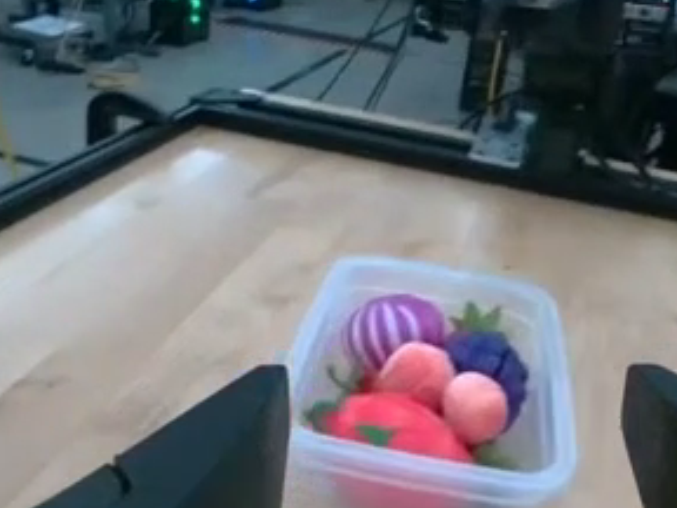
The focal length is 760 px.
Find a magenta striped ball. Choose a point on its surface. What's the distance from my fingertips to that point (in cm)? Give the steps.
Where the fingertips would meet: pixel (464, 405), depth ≈ 11.0 cm
Magenta striped ball: pixel (396, 321), depth ≈ 38.0 cm
Forward = object depth − fingertip depth = 38.0 − 11.0 = 27.0 cm
Right of the fingertips ≈ -0.9 cm
Down from the fingertips ≈ 0.5 cm
Total distance = √(forward² + right² + down²) = √(27.0² + (-0.9)² + 0.5²) = 27.0 cm
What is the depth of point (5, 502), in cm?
29.9
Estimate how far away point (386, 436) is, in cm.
29.8
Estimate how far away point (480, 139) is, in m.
0.789
